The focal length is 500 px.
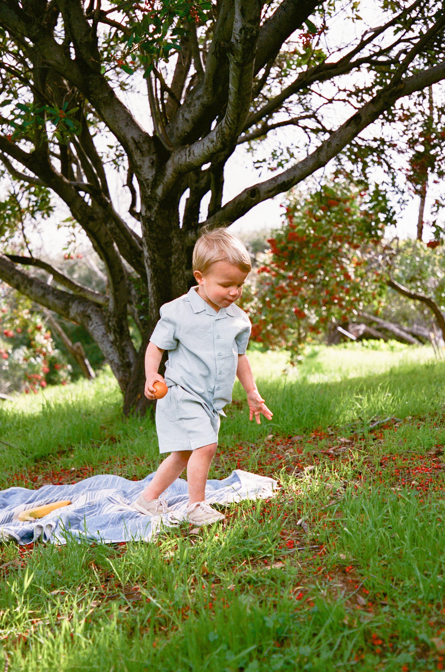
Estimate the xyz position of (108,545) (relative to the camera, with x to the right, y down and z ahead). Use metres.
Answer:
(-0.54, 0.99, 2.35)

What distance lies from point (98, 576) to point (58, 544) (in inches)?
16.5

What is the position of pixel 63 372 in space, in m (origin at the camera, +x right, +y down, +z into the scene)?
(-5.80, 1.34, 18.16)

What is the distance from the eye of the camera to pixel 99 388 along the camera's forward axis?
291 inches

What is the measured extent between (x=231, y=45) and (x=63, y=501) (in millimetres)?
2804

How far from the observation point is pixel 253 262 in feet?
40.9

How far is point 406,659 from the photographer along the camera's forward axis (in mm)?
1327

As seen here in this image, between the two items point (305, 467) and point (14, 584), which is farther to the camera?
point (305, 467)

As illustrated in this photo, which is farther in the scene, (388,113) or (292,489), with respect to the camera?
(388,113)

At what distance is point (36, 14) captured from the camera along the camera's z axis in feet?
13.1

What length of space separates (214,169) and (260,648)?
3689 mm

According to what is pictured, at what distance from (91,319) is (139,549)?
146 inches

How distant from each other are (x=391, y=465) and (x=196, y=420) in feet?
3.99

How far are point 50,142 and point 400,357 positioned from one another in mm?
6995

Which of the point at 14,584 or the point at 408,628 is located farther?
the point at 14,584

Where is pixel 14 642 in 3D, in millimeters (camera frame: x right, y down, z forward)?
(-699, 1029, 1669)

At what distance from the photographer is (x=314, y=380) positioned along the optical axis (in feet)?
23.5

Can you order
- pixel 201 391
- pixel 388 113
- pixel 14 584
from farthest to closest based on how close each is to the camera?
pixel 388 113 > pixel 201 391 > pixel 14 584

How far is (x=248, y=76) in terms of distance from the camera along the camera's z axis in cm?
286

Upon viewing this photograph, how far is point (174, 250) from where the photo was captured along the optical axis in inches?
177

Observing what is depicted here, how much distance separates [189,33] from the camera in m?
3.21

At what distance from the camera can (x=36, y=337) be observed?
11.6m

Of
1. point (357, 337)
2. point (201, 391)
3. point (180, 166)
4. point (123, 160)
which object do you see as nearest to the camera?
point (201, 391)
